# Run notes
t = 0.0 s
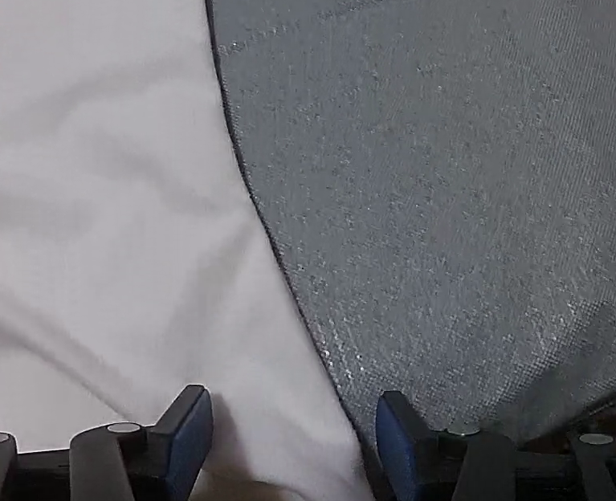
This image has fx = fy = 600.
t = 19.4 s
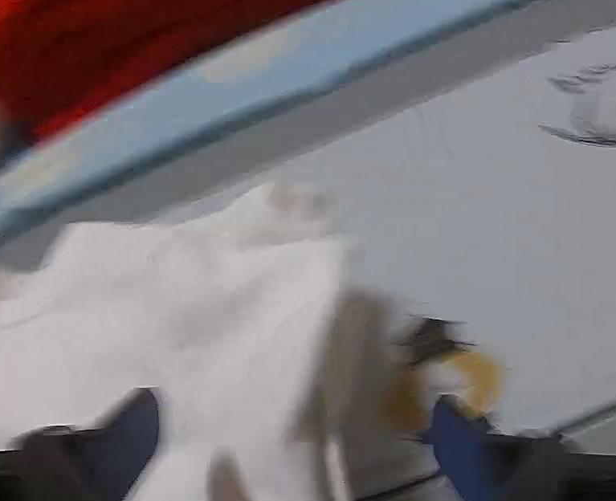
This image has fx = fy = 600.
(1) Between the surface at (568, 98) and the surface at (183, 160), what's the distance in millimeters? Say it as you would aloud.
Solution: three hundred eighty-one millimetres
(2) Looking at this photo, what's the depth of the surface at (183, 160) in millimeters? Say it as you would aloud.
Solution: six hundred fourteen millimetres
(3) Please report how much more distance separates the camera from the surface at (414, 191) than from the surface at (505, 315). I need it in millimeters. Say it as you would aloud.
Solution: one hundred eight millimetres
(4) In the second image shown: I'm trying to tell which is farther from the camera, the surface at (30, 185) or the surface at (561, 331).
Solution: the surface at (30, 185)
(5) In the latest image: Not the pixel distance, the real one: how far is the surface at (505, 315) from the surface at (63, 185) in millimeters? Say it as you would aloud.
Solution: five hundred thirty-seven millimetres
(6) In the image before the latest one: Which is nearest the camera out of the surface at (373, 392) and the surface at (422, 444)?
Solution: the surface at (422, 444)
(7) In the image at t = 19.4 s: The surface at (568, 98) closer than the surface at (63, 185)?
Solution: yep
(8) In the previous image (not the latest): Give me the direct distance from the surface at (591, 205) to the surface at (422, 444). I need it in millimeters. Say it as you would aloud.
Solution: one hundred twenty-one millimetres
